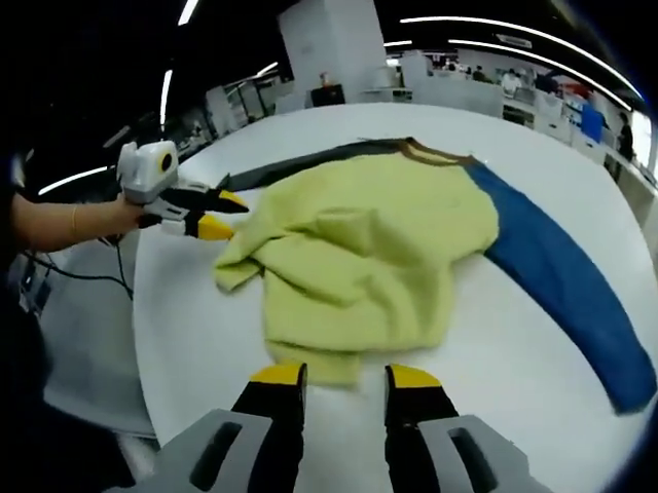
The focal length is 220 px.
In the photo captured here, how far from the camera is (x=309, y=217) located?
226 mm

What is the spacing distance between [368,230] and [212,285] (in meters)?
0.175

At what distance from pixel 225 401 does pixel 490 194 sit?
1.138 ft

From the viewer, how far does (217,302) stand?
19.2cm

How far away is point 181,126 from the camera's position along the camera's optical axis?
334.0cm

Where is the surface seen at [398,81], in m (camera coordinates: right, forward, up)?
(0.649, 1.750, 2.054)

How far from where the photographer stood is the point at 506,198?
0.207 m

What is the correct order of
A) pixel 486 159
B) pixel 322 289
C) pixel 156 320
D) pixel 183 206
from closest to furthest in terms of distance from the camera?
pixel 322 289 → pixel 156 320 → pixel 183 206 → pixel 486 159

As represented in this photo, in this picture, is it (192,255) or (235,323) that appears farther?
(192,255)

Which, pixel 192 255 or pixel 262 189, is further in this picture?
pixel 262 189

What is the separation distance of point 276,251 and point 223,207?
0.448 ft

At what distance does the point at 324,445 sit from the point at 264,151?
66.9 centimetres

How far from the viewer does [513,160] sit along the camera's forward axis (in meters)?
0.286

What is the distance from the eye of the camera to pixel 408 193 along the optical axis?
243mm

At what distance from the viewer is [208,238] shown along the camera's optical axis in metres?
0.223

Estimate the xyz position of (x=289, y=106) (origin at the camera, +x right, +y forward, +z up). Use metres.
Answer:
(-0.410, 1.386, 1.272)

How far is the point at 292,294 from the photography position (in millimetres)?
172

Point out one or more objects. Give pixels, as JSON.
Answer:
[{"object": "blue sleeve", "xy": [556, 267]}, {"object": "cable", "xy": [86, 277]}]
